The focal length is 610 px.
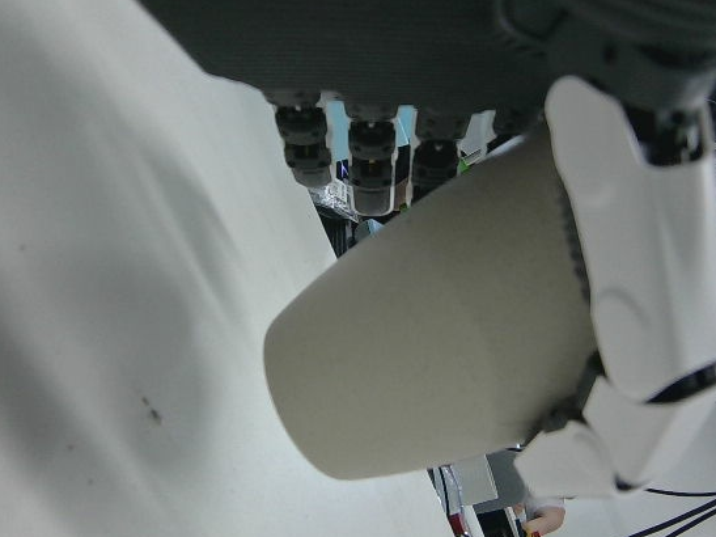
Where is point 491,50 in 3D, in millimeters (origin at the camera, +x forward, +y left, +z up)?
(84, -19, 31)

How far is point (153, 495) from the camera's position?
6.87 inches

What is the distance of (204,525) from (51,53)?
0.520ft

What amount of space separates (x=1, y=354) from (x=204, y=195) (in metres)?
0.149

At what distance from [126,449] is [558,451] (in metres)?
0.118

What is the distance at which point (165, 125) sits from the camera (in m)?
0.260

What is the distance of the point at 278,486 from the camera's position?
25.7 cm

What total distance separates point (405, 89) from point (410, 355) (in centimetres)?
5.4

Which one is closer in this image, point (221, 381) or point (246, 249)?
point (221, 381)

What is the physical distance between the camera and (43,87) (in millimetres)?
184

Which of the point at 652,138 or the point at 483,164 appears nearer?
the point at 652,138

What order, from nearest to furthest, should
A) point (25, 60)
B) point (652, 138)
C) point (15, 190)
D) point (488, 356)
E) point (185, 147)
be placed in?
point (652, 138), point (488, 356), point (15, 190), point (25, 60), point (185, 147)

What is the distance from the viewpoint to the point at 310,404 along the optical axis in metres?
0.143

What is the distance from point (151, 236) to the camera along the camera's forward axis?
8.60 inches

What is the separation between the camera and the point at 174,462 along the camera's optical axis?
0.621 ft

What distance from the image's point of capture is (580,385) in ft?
0.341

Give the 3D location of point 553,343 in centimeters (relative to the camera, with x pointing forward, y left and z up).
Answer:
(11.0, -3.6, -1.4)

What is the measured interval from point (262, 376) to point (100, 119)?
0.128m

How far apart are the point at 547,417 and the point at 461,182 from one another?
0.160ft

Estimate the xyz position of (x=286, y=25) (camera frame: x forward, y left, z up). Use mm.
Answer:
(84, 10, 34)

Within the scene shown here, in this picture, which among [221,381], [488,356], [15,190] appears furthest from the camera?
[221,381]

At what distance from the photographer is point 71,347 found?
16.1cm

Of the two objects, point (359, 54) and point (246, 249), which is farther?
point (246, 249)
